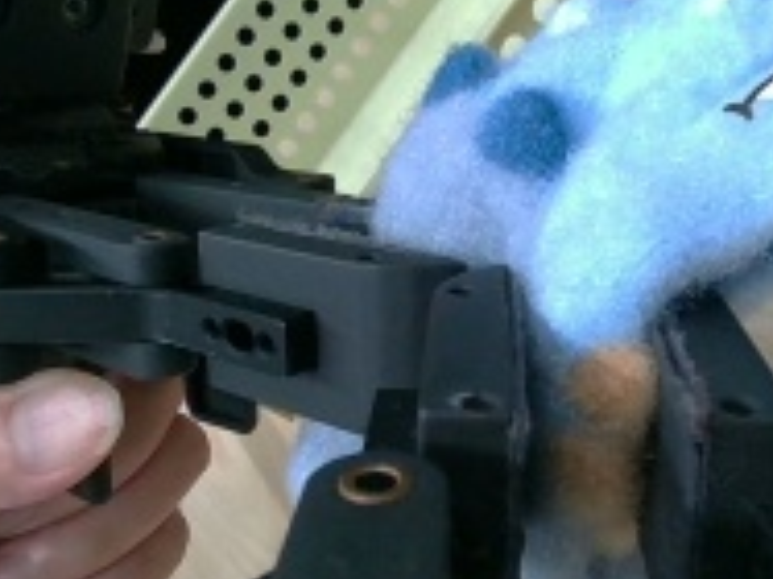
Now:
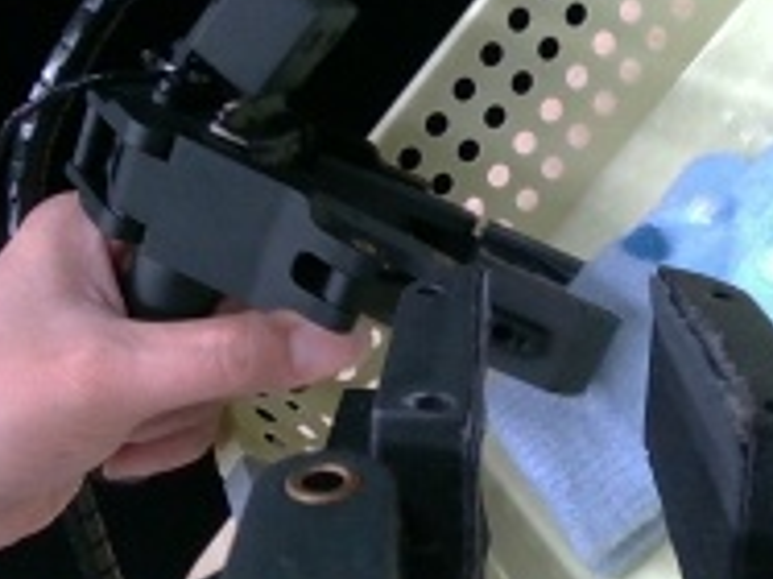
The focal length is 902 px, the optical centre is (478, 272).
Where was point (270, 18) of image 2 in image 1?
moved
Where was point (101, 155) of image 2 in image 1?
moved
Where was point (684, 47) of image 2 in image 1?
out of view
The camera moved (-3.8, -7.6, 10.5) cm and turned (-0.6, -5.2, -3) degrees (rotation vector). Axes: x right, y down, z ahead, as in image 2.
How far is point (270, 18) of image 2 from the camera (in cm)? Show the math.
In image 1: it moved, so can't triangulate
Depth by eye: about 21.7 cm
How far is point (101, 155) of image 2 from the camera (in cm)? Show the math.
In image 1: it moved, so can't triangulate
Depth by eye: about 21.2 cm
